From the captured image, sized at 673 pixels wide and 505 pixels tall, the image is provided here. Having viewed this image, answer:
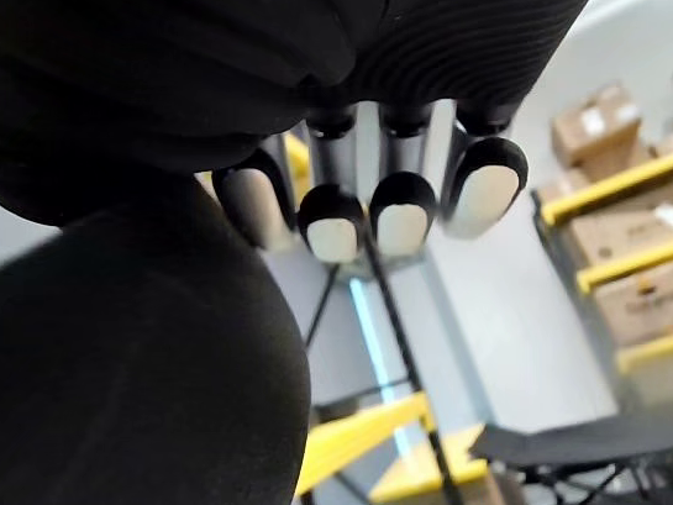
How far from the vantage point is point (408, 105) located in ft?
0.298

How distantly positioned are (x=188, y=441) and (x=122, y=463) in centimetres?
1.0

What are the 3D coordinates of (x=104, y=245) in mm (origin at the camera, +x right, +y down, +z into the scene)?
(-40, -1, 67)

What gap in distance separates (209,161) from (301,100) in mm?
21

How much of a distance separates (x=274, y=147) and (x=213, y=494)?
76 millimetres

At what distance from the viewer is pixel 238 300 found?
72 mm

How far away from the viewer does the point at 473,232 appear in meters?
0.109

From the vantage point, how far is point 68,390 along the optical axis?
59 mm

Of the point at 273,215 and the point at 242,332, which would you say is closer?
the point at 242,332

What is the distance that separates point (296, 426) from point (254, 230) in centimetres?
5.1

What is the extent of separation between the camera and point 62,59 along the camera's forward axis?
4.4 cm

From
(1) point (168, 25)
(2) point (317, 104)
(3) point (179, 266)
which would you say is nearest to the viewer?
(1) point (168, 25)

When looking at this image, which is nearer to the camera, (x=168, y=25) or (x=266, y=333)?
(x=168, y=25)

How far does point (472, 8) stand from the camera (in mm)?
62

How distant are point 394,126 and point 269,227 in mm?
44

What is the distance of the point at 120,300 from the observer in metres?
0.064

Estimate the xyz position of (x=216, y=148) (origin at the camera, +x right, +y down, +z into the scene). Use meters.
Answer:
(-0.022, -0.019, 0.071)

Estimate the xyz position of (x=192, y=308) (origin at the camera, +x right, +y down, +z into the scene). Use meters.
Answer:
(-0.024, 0.009, 0.063)

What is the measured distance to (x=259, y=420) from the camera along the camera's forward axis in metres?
0.074

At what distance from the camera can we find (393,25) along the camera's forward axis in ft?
0.217

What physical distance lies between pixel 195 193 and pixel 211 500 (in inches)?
2.38

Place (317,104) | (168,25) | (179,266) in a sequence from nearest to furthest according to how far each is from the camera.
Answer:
(168,25)
(179,266)
(317,104)

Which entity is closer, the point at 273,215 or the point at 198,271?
the point at 198,271
